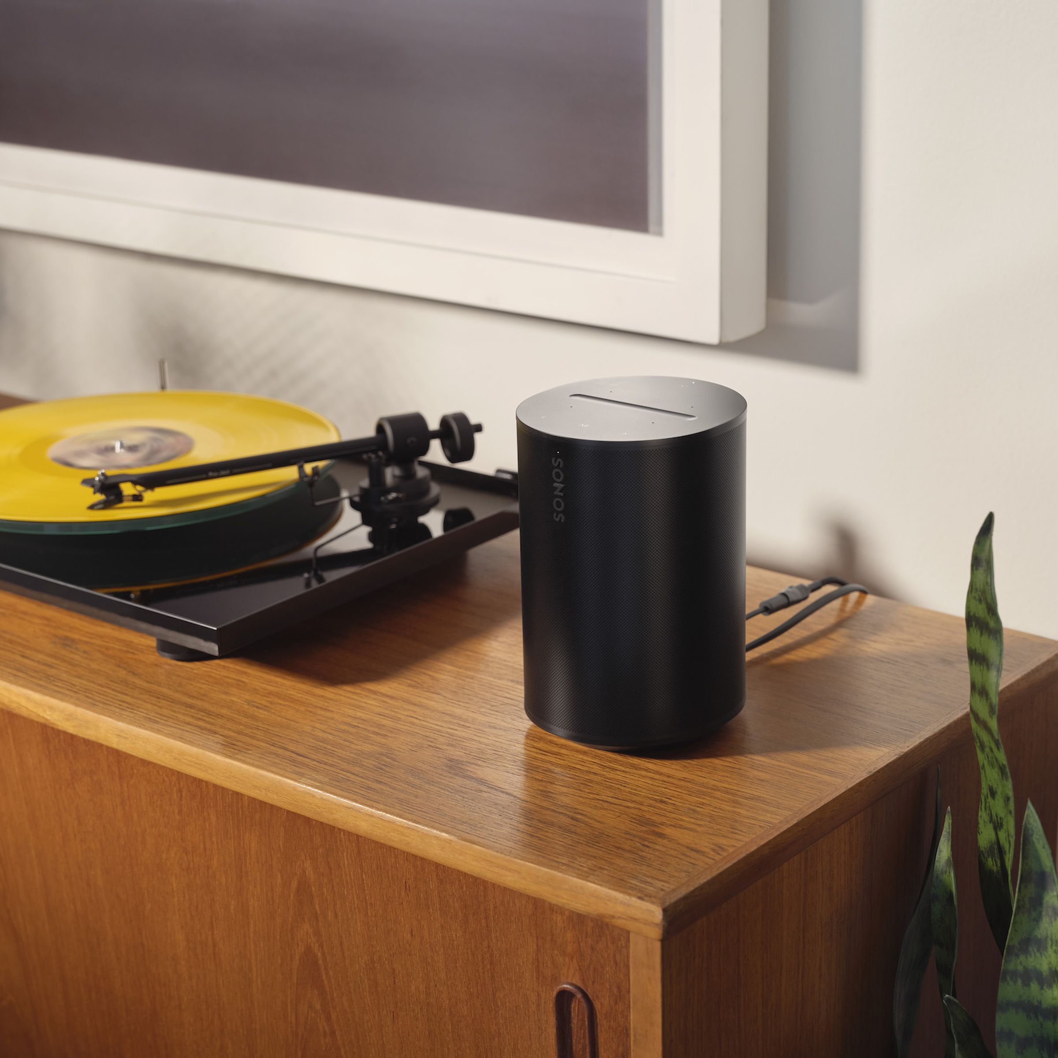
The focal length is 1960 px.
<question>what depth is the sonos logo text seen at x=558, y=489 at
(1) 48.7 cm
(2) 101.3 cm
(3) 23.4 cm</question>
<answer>2</answer>
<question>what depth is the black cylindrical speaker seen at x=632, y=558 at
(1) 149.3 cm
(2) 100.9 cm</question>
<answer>2</answer>
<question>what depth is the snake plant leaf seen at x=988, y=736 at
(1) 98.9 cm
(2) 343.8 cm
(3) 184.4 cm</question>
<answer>1</answer>
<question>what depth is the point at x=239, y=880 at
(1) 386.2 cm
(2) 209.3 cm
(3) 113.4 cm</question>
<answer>3</answer>
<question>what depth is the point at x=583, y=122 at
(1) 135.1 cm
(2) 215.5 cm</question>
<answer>1</answer>
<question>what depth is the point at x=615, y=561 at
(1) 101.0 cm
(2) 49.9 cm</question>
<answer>1</answer>
